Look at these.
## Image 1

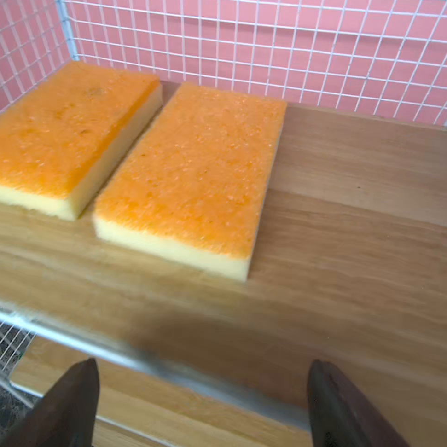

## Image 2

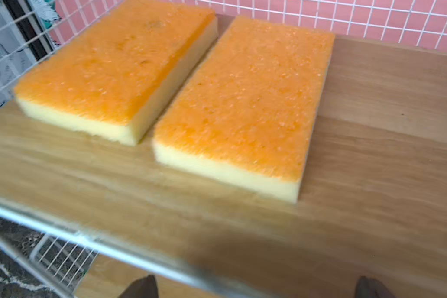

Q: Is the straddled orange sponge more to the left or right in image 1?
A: Left.
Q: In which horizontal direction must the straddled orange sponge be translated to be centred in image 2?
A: Right.
